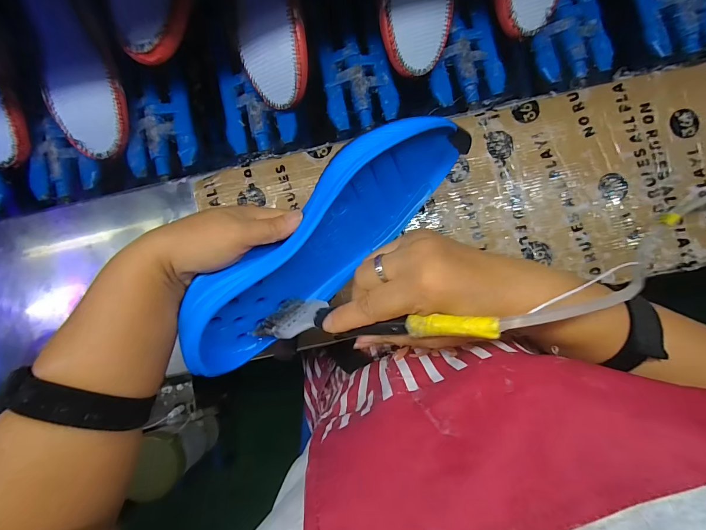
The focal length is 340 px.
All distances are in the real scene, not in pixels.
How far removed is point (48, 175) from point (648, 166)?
0.77m

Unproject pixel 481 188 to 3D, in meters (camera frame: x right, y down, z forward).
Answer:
(0.153, -0.091, 0.401)

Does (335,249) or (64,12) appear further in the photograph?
(64,12)

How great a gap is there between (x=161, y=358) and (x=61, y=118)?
385 mm

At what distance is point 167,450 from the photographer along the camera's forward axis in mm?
409

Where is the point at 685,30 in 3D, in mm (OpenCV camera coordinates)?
(428, -302, 434)

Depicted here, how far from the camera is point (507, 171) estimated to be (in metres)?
0.40

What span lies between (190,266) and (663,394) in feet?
0.93

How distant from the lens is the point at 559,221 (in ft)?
1.30

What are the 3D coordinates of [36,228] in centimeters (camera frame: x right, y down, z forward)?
(-40.2, -4.6, 42.8)

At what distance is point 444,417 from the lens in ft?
0.57

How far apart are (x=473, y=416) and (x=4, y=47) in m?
0.69

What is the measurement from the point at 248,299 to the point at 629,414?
241 millimetres

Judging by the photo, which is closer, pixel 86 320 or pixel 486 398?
pixel 486 398

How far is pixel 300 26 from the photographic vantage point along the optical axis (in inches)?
15.18

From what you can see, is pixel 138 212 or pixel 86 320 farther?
pixel 138 212

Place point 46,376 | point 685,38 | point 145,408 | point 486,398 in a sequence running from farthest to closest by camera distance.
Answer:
point 685,38, point 145,408, point 46,376, point 486,398

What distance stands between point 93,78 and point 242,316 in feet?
1.25

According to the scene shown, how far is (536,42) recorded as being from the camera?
0.45 m

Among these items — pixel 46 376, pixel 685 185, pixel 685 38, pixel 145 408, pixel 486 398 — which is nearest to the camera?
pixel 486 398

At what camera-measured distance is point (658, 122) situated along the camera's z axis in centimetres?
39.8

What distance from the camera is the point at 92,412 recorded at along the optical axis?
8.09 inches

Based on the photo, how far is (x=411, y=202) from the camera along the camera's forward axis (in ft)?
1.02
